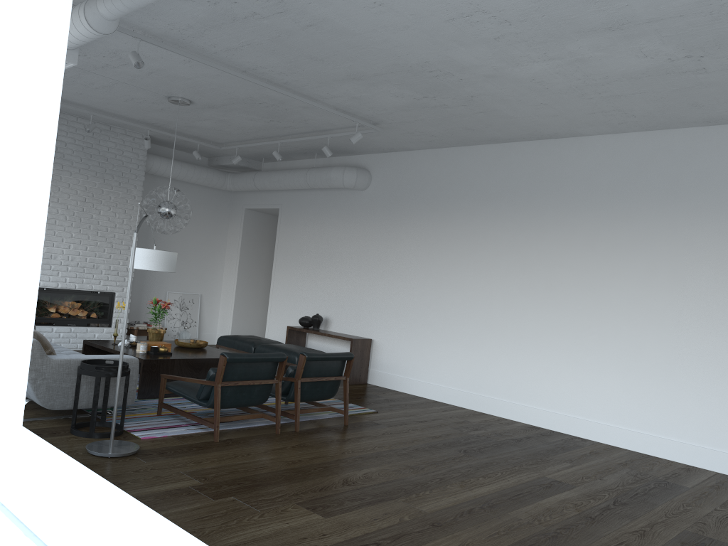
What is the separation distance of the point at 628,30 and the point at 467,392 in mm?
4609

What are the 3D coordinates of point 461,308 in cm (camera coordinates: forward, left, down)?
(778, -121, 44)

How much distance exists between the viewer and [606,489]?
4.80 metres

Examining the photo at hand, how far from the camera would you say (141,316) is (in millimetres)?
10162

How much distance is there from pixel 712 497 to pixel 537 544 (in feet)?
7.23

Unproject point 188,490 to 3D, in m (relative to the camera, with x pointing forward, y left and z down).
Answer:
(3.81, 1.06, 1.32)

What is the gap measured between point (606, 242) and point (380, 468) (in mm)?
3560

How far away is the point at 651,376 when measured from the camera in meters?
6.21

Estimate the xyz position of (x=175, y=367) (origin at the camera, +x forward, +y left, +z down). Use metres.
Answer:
(6.34, 1.90, 0.95)

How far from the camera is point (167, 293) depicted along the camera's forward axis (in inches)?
410

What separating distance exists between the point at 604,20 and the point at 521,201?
336cm

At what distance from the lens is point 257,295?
11.3 m

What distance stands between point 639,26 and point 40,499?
4.23 metres

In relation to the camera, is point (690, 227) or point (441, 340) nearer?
point (690, 227)

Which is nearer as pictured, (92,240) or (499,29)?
(499,29)

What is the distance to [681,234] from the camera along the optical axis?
6135 millimetres

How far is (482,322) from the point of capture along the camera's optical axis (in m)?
7.56

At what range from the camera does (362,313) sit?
8895mm

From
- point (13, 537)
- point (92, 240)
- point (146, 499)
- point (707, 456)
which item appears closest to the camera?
point (13, 537)

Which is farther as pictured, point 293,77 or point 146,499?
point 293,77

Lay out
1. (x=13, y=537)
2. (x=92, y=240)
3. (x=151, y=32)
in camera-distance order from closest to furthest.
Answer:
(x=13, y=537), (x=151, y=32), (x=92, y=240)

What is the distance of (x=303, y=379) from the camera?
18.5ft

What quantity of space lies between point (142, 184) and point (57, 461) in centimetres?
769
